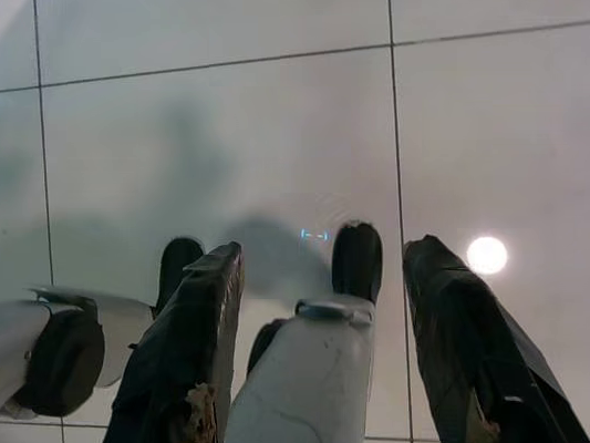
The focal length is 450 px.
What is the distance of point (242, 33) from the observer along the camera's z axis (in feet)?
2.225

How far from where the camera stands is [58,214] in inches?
29.82

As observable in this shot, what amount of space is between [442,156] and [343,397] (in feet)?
1.677

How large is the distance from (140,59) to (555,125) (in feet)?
2.105

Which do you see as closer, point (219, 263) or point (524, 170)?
point (219, 263)

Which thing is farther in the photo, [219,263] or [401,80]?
[401,80]

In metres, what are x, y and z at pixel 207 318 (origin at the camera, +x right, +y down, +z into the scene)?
(-0.015, 0.016, 0.075)

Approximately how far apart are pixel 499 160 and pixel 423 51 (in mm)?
192

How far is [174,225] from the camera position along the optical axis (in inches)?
28.06

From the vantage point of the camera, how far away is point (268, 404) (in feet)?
0.635

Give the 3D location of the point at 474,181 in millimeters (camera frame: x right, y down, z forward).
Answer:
(260, -59, 644)

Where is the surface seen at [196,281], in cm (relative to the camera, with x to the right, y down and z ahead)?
(-1.9, 1.1, 8.4)

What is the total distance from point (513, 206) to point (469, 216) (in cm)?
6.1

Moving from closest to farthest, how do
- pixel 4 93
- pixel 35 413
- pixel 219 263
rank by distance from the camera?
pixel 219 263 < pixel 35 413 < pixel 4 93

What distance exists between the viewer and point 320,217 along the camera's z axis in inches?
26.65

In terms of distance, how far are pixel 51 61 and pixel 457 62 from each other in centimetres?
66.8

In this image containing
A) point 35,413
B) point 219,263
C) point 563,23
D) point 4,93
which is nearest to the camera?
point 219,263

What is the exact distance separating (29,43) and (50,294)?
0.576 metres

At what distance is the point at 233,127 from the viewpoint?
2.258ft

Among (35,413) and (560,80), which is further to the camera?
(560,80)

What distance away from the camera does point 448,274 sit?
3.37 inches

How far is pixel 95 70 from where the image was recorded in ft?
2.374

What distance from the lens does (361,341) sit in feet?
0.932
